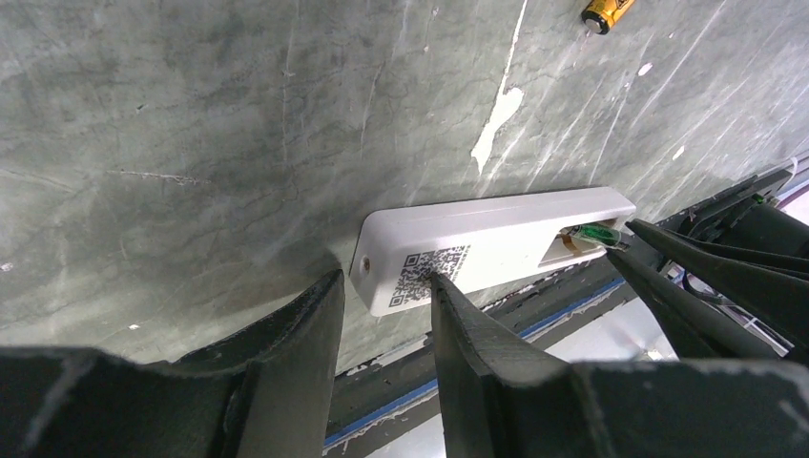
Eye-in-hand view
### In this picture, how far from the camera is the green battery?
19.6 centimetres

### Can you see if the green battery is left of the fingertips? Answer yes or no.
no

